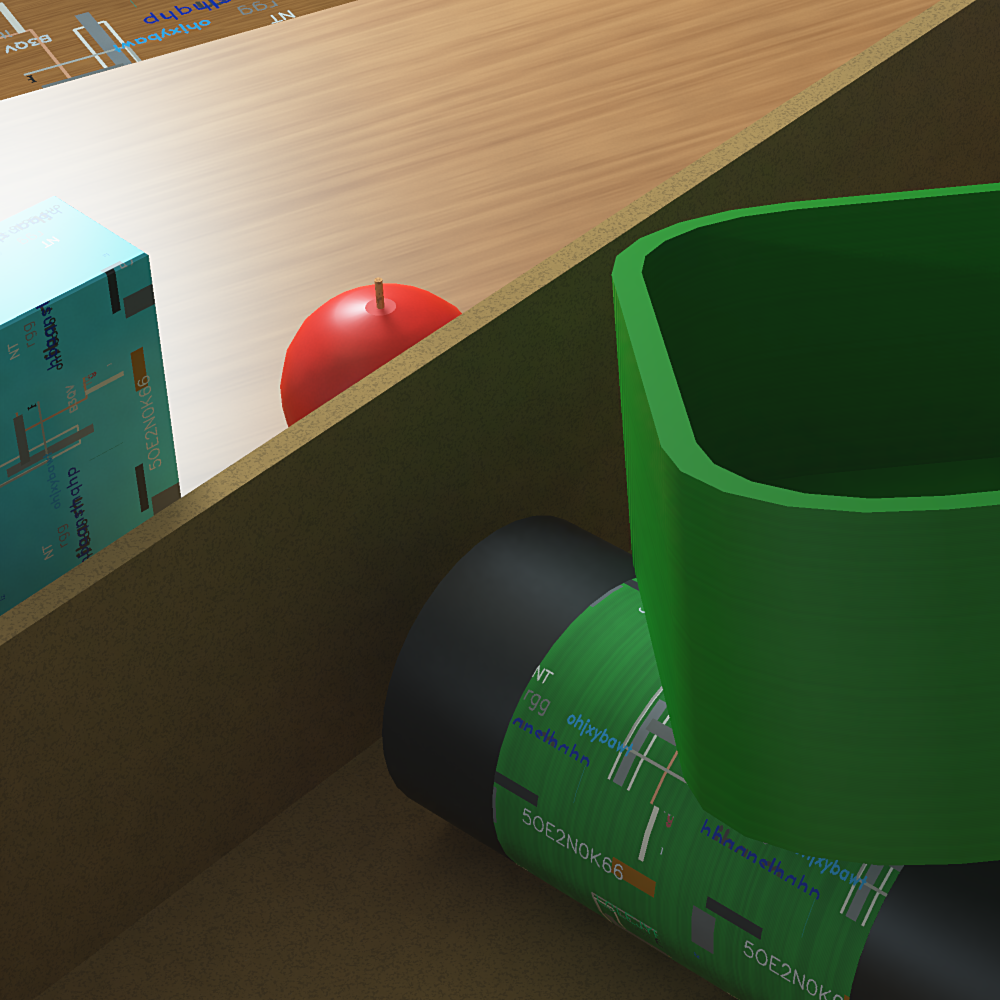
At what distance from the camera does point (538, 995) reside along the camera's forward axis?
0.813 m

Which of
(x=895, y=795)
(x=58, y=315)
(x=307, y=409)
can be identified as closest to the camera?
(x=895, y=795)

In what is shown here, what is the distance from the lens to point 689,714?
2.242 ft

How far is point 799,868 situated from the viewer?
2.438ft

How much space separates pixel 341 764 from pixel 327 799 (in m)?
0.014

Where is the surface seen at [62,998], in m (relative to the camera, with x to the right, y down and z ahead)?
(-0.116, 0.132, 0.819)

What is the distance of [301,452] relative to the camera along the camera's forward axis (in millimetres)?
813

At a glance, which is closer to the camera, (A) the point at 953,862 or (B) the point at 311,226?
(A) the point at 953,862

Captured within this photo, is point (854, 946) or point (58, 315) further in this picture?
point (58, 315)

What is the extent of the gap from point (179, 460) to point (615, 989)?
0.277 metres

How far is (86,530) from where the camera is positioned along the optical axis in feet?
2.697

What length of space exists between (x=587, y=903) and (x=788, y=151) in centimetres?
25.7

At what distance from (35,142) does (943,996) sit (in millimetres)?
588

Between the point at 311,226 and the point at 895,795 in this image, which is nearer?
the point at 895,795

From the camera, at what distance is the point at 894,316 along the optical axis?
851 millimetres

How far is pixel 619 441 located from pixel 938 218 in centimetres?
13.4

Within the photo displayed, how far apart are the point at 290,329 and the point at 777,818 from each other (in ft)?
1.454

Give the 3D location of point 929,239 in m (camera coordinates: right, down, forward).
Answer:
(0.117, -0.071, 0.844)

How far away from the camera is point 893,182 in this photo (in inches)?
38.98

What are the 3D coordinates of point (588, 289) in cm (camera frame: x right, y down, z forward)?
(2.5, -6.0, 88.4)

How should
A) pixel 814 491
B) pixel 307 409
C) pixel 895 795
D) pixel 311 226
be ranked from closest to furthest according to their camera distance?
1. pixel 895 795
2. pixel 814 491
3. pixel 307 409
4. pixel 311 226

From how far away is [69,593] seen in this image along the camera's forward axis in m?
0.768

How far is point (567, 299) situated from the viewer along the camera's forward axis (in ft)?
2.879
